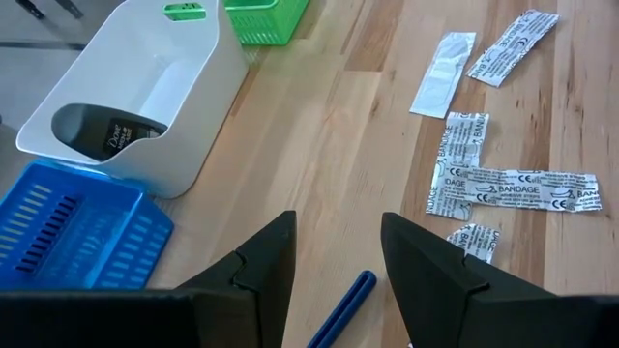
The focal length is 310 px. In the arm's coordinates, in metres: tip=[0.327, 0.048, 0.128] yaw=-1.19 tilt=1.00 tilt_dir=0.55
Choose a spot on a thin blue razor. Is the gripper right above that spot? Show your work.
Thin blue razor: pixel (343, 308)
Where the gripper would land: (372, 311)
Error right in the image ≈ -0.018 m
Error up in the image ≈ 0.002 m
Image right, in the arm's axes = (cos(yaw), sin(yaw)) = (cos(-1.19), sin(-1.19)) = (0.372, -0.928)
Image up, in the arm's axes = (-sin(yaw), cos(yaw)) = (0.928, 0.372)
Move = error right × image right + error up × image up = -0.018 × (0.372, -0.928) + 0.002 × (0.928, 0.372) = (-0.005, 0.017) m
Goal = tip + move = (0.327, 0.048) + (-0.005, 0.017) = (0.322, 0.065) m
Length of the move = √((-0.005)² + 0.017²) = 0.018 m
Lined up (within 0.02 m)? 0.018 < 0.02, so yes
